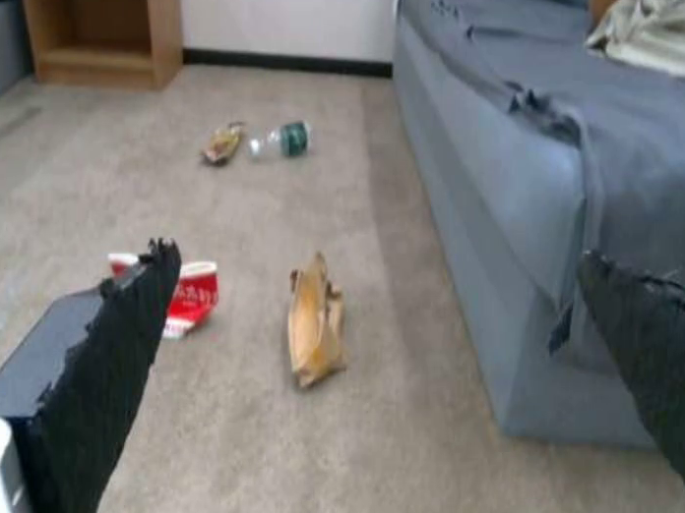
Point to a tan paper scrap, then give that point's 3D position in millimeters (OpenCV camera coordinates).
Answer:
[316,319], at (-38, 69, 684)

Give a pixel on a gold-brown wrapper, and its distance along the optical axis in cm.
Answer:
(221,142), 127.3 cm

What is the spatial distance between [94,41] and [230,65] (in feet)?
1.60

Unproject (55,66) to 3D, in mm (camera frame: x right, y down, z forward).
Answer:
(-945, -470, 1562)

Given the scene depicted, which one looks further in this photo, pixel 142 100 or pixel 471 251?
pixel 142 100

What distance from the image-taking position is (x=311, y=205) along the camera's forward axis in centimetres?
105.7

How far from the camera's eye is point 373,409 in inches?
25.02

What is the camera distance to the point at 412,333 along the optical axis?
2.491 feet

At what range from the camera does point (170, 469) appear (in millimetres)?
545

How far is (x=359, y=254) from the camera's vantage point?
925 mm

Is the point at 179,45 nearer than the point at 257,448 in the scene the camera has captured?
No

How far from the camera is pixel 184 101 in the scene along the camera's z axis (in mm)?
1537

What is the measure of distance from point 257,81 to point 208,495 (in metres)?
1.42

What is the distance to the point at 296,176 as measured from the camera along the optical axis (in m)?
1.18

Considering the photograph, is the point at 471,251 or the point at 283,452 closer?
the point at 283,452

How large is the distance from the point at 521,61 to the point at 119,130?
42.00 inches

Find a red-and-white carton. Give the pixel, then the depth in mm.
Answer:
[188,294], 717 mm

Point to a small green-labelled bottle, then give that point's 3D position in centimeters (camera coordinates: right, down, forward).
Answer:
(285, 140), at (-14.6, -22.3, 123.0)

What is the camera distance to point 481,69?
706 millimetres

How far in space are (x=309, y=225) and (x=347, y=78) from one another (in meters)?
1.00

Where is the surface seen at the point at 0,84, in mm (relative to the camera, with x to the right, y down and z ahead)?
(-1050, -397, 1452)
